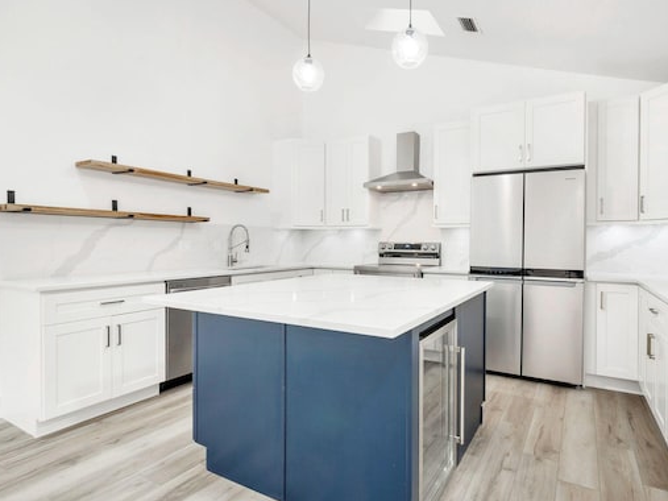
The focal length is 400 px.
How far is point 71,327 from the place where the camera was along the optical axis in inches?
106

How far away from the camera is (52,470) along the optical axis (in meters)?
2.23

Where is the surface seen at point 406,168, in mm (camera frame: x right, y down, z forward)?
(847, -949, 4551)

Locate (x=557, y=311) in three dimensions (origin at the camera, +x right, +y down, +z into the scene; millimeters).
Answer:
(1910, 522, 3234)

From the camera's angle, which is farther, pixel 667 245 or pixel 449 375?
pixel 667 245

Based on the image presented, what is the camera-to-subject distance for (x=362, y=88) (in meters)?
5.15

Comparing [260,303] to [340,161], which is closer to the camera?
[260,303]

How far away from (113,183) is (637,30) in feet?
13.7

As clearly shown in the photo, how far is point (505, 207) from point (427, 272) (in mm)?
1053

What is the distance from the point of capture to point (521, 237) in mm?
3407

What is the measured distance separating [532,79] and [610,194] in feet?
4.82

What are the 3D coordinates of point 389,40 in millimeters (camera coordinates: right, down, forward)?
(646, -2404, 4551)

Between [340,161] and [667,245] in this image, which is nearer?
[667,245]

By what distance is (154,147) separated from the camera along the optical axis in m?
3.84

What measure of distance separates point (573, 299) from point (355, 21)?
11.4ft

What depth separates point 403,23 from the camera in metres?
3.88

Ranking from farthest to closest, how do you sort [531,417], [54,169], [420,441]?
[54,169], [531,417], [420,441]

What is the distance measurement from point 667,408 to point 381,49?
4645mm

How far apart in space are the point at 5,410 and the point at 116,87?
2594mm

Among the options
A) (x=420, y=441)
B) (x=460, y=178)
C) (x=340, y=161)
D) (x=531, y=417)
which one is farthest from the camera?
(x=340, y=161)

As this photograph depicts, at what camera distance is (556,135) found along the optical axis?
3.31 m

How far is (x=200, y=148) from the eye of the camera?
4.29 meters

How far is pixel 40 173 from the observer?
3124 mm
